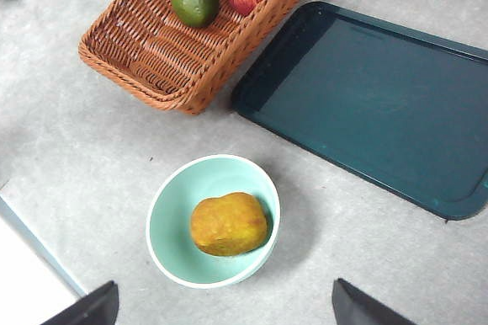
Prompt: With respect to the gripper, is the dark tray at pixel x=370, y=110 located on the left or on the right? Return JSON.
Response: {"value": "right"}

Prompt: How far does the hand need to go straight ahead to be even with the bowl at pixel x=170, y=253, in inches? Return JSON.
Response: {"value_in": 7.3}

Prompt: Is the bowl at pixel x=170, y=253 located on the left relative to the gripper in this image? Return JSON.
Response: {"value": true}

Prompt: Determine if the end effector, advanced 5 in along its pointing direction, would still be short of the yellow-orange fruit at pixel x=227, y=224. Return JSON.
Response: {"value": true}

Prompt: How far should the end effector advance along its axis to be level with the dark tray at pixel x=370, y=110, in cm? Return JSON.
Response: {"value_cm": 27.1}

